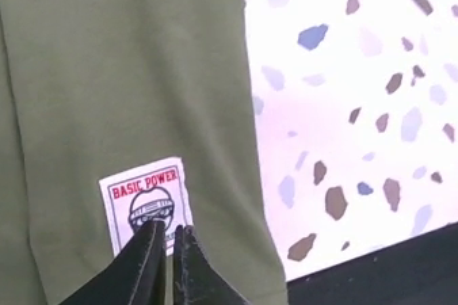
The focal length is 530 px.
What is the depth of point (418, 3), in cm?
29.2
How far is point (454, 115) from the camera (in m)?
0.315
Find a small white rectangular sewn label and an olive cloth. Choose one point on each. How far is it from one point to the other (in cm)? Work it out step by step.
Small white rectangular sewn label: at (142, 193), depth ≈ 23.4 cm
Olive cloth: at (2, 6), depth ≈ 19.7 cm
Offset in the image plane ≈ 8.8 cm
Depth offset = 23.4 - 19.7 = 3.7 cm
Total distance = √(offset in the image plane² + depth offset²) = √(8.8² + 3.7²) = 9.5 cm
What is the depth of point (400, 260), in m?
0.307
